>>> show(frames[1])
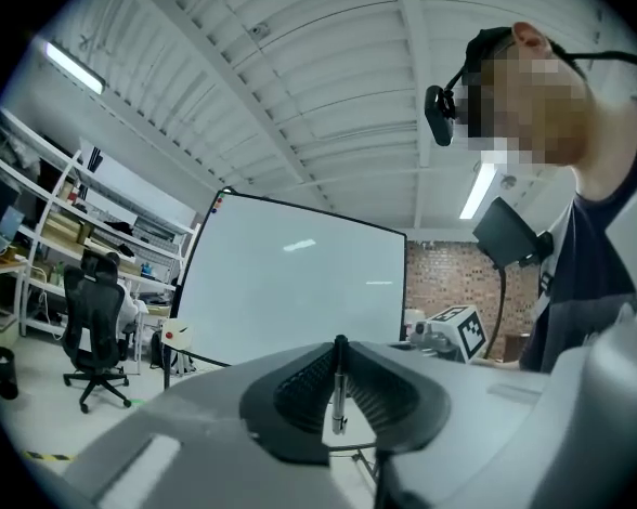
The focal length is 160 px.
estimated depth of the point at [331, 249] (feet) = 2.7
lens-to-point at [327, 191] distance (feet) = 7.9
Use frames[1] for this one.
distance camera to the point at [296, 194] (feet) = 8.1
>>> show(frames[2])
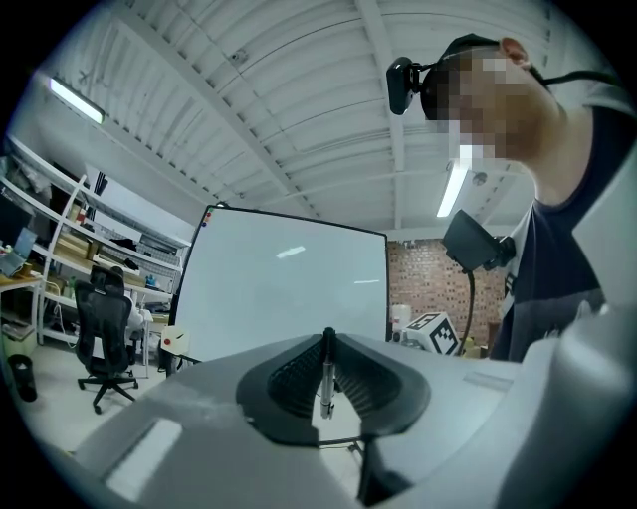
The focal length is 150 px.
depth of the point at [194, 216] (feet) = 8.0
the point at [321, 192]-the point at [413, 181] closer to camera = point at [413, 181]
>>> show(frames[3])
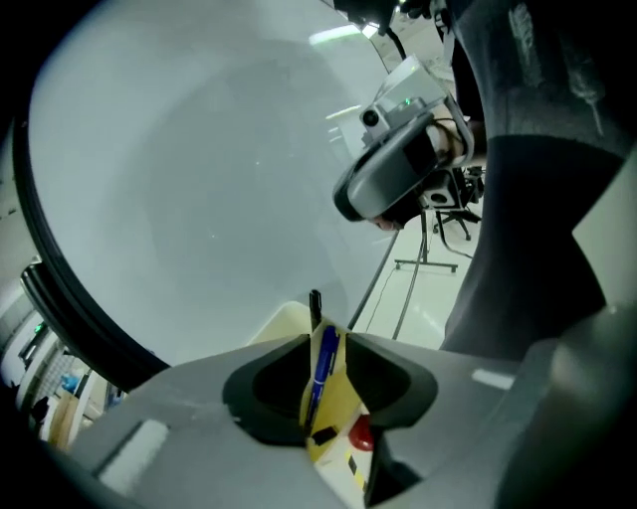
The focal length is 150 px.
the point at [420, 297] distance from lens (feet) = 6.3
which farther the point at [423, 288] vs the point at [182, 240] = point at [423, 288]
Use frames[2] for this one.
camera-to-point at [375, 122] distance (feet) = 3.7
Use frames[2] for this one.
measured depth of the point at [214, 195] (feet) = 7.5
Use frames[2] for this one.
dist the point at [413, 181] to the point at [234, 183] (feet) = 8.6
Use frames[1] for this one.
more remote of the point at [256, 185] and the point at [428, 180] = point at [256, 185]
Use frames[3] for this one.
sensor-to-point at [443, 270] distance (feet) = 6.6
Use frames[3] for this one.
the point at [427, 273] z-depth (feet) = 6.8
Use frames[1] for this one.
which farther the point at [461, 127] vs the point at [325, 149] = point at [325, 149]
